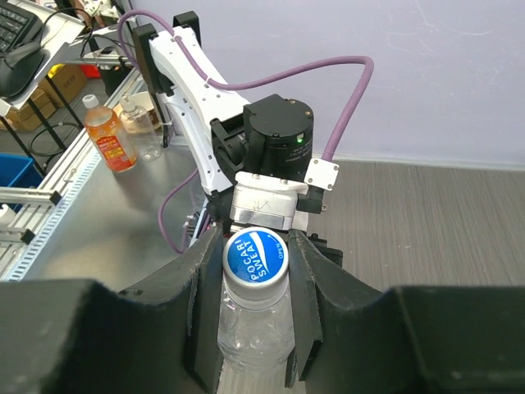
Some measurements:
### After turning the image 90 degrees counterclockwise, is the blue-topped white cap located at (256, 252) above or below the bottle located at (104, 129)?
above

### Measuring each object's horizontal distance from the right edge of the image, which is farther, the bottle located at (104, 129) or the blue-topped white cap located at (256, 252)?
the bottle

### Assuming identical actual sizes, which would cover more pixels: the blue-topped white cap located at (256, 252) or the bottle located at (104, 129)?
the blue-topped white cap

